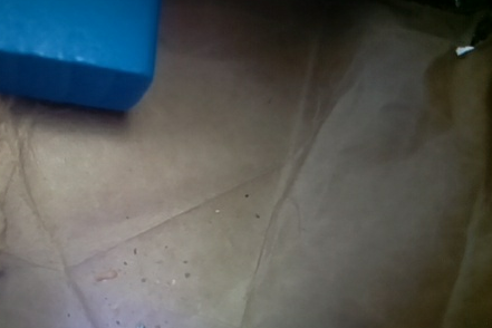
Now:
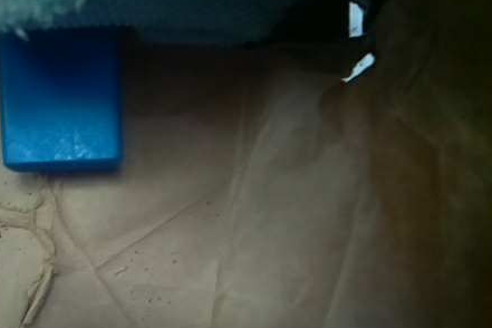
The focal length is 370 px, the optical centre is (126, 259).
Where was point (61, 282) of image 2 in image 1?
[8, 283]
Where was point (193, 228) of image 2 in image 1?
[223, 228]
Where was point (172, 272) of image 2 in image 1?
[183, 290]
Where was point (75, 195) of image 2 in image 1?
[52, 145]
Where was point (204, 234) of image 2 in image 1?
[237, 240]
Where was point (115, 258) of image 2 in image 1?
[101, 255]
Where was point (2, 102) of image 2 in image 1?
out of view
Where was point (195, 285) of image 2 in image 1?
[213, 313]
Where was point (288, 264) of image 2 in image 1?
[350, 301]
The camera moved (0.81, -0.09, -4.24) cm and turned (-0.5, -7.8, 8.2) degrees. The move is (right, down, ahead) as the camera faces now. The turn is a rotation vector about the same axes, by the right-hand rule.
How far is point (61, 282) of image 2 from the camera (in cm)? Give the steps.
Same point in image 1: (8, 283)
Lens distortion: small
With the camera's turn undone = (8, 283) rotated by (0.5, 7.8, -8.2) degrees = (66, 292)
Parallax in y = 292 - 282 = 10 px
Pixels from centre = 292 - 259 = 33 px
Depth = (focal length · move down - pixels from centre · move ahead) / parallax = (370 · (-0.09) - 33 · (-4.24)) / 10 = (-33.3 - (-139.92)) / 10 = 106.62 / 10 = 10.7 cm
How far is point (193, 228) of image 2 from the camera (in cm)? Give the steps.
Same point in image 1: (223, 228)
Lens distortion: small
With the camera's turn undone = (223, 228) rotated by (0.5, 7.8, -8.2) degrees = (273, 205)
Parallax in x = 273 - 193 = 80 px
Pixels from centre = 273 - 126 = 147 px
Depth = (focal length · move right - pixels from centre · move ahead) / parallax = (370 · 0.81 - 147 · (-4.24)) / 80 = (299.7 - (-623.28)) / 80 = 922.98 / 80 = 11.5 cm
